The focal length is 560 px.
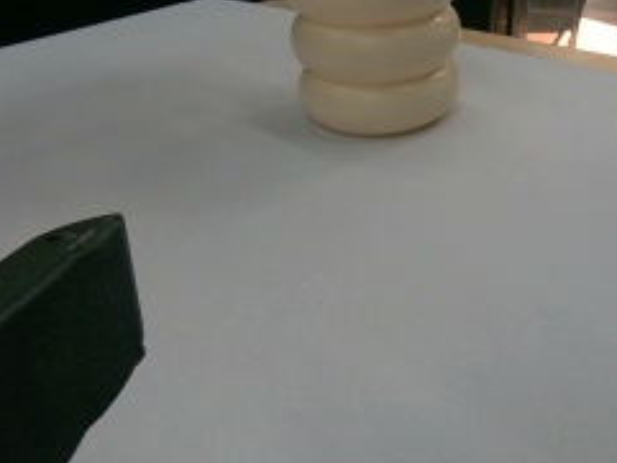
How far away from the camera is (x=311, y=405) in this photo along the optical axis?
0.180m

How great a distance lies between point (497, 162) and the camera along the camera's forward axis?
29.7cm

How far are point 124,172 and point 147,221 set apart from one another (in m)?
0.063

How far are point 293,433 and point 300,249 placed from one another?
97 millimetres

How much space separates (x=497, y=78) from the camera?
0.401 m

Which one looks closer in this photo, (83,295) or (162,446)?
(83,295)

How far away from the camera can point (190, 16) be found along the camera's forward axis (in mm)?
648

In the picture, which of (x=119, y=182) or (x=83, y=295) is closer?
(x=83, y=295)

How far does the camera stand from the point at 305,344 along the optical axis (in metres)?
0.203

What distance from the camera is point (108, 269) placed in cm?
8.5

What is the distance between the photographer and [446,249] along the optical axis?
0.781 ft

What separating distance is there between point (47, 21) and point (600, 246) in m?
0.796

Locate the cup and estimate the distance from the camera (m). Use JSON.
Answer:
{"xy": [377, 44], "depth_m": 0.302}

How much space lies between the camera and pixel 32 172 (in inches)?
13.78

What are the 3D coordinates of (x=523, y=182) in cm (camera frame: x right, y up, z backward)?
(11.0, 2.5, -27.5)

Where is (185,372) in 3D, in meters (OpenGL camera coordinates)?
(-0.042, -0.050, -0.200)

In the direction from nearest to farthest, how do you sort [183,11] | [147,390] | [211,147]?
[147,390]
[211,147]
[183,11]
